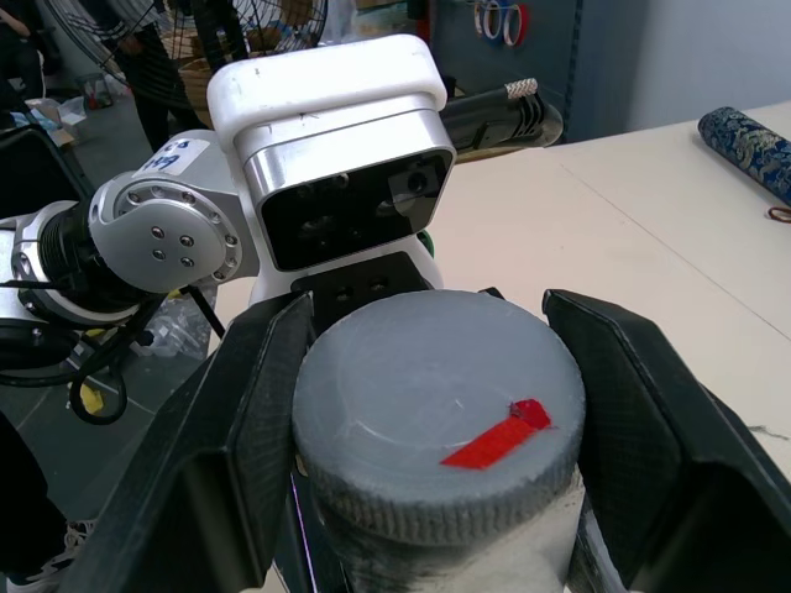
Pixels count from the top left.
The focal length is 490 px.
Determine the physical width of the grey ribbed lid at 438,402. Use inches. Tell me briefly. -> About 1.7 inches.
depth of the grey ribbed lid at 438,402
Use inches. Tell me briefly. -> I'd estimate 2.9 inches.
